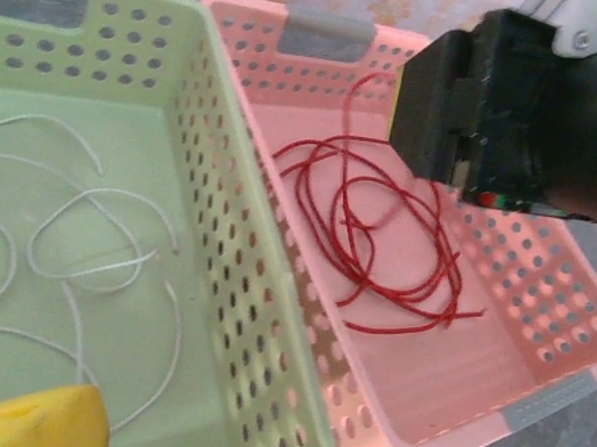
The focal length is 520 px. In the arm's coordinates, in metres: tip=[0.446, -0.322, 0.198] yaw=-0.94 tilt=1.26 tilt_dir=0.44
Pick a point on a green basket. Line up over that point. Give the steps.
Green basket: at (238, 296)
Where the gripper would land: below the image
Error right in the image ≈ 0.007 m
Error up in the image ≈ 0.105 m
Image right, in the arm's axes = (cos(yaw), sin(yaw)) = (cos(-0.94), sin(-0.94)) = (0.590, -0.808)
Image up, in the arm's axes = (-sin(yaw), cos(yaw)) = (0.808, 0.590)
Move = error right · image right + error up · image up = 0.007 · (0.590, -0.808) + 0.105 · (0.808, 0.590) = (0.089, 0.056) m
Goal = tip + move = (0.446, -0.322) + (0.089, 0.056) = (0.535, -0.266) m
Distance to move = √(0.089² + 0.056²) = 0.105 m
Lined up already (within 0.02 m)? 0.105 ≥ 0.02, so no
